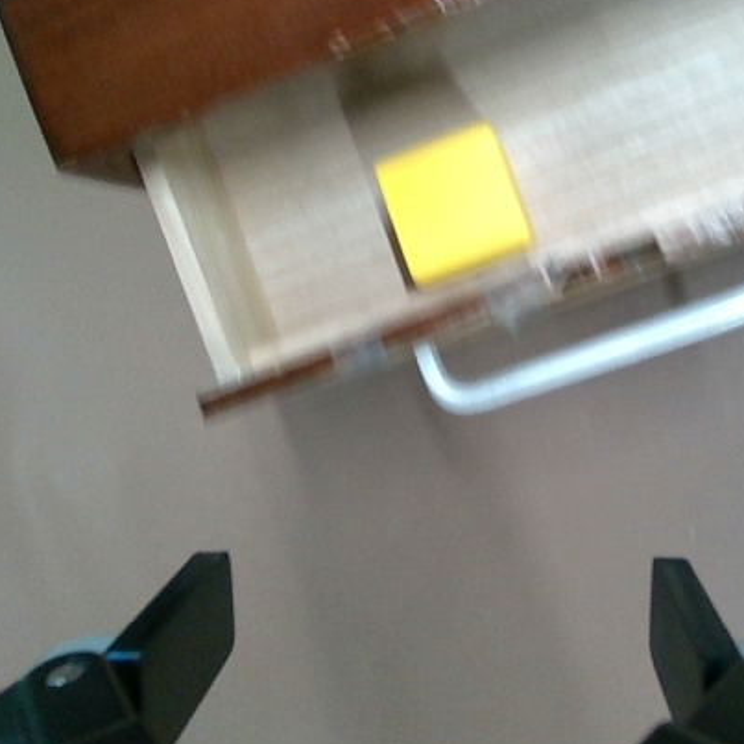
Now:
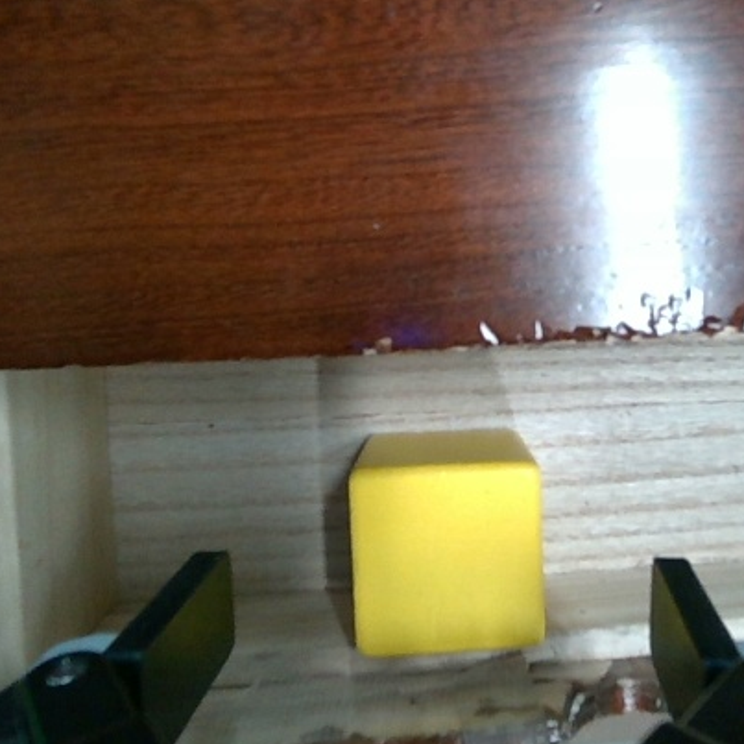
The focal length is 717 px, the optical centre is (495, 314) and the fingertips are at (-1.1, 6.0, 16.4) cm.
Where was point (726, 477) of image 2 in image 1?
[666, 129]
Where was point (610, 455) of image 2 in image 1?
[572, 140]
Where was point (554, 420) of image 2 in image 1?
[525, 128]
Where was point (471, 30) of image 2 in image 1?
out of view
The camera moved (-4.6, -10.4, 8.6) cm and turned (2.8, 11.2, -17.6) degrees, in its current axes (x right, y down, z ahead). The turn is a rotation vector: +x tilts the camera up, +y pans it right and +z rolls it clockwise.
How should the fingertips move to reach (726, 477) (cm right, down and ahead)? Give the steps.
Same point in image 1: (666, 129)
Lens distortion: small
Corrected for the turn = (666, 129) rotated by (-2.8, -11.2, 17.6) degrees = (564, 208)
Disparity in y = 208 - 477 = -269 px
Pixels from centre = 208 - 314 = -106 px
Depth = (focal length * move down - pixels from centre * move ahead) / disparity = (717 * (-10.4) - (-106) * 8.6) / (-269) = (-7456.8 - (-911.6)) / (-269) = -6545.2 / (-269) = 24.3 cm
Right of the camera = (x - centre x) * depth / focal length = (726 - 495) * 24.3 / 717 = 7.8 cm
Down from the camera = (y - centre y) * depth / focal length = (477 - 314) * 24.3 / 717 = 5.5 cm
From the fingertips = (right, down, depth) - fingertips = (7.8, 5.5, 24.3) - (-1.1, 6.0, 16.4) = (8.9, -0.5, 7.9) cm
Between the fingers? no
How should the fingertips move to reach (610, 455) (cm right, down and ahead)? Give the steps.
Same point in image 1: (572, 140)
Lens distortion: small
Corrected for the turn = (572, 140) rotated by (-2.8, -11.2, 17.6) degrees = (476, 187)
Disparity in y = 187 - 455 = -268 px
Pixels from centre = 187 - 314 = -127 px
Depth = (focal length * move down - pixels from centre * move ahead) / disparity = (717 * (-10.4) - (-127) * 8.6) / (-268) = (-7456.8 - (-1092.2)) / (-268) = -6364.6 / (-268) = 23.7 cm
Right of the camera = (x - centre x) * depth / focal length = (610 - 495) * 23.7 / 717 = 3.8 cm
Down from the camera = (y - centre y) * depth / focal length = (455 - 314) * 23.7 / 717 = 4.7 cm
From the fingertips = (right, down, depth) - fingertips = (3.8, 4.7, 23.7) - (-1.1, 6.0, 16.4) = (4.9, -1.3, 7.3) cm
Between the fingers? no
